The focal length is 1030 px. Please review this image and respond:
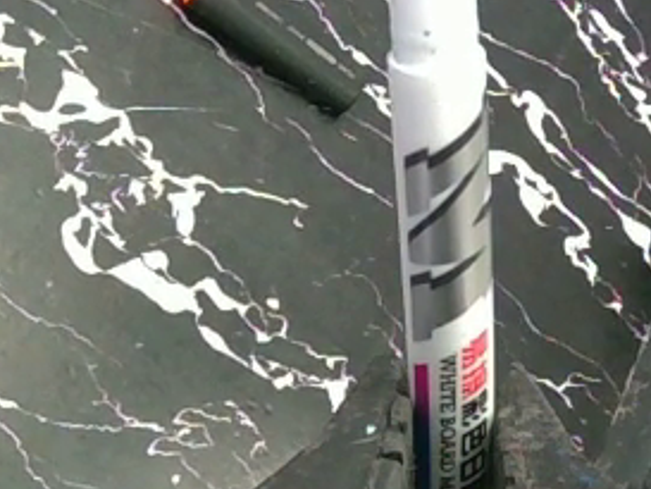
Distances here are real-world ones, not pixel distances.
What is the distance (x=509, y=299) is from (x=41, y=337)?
18.6cm

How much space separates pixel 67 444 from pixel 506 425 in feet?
0.75

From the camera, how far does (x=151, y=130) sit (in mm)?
377

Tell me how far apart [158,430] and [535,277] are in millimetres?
179

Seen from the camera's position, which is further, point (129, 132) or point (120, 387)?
point (129, 132)

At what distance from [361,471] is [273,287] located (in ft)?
0.90

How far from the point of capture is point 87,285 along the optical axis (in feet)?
1.12

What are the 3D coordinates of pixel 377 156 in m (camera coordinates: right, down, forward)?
(0.023, -0.036, 0.421)

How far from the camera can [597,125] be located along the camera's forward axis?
0.49 m

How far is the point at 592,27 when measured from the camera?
522 mm

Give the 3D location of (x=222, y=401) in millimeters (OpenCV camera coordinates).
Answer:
(-32, 52, 347)

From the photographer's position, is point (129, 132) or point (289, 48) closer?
point (129, 132)

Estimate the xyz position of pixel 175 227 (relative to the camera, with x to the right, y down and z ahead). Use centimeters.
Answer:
(-5.0, -0.6, 36.5)

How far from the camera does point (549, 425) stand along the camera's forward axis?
114mm

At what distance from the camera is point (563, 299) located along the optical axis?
436 millimetres

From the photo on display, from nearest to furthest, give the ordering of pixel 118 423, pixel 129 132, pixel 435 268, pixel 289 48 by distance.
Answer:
1. pixel 435 268
2. pixel 118 423
3. pixel 129 132
4. pixel 289 48

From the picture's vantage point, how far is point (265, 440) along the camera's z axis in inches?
13.73

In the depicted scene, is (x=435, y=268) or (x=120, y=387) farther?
(x=120, y=387)

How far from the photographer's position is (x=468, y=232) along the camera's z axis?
104mm

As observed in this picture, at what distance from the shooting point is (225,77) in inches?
15.81

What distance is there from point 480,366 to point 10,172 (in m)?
0.26

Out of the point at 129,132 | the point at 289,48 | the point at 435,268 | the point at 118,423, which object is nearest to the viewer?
the point at 435,268
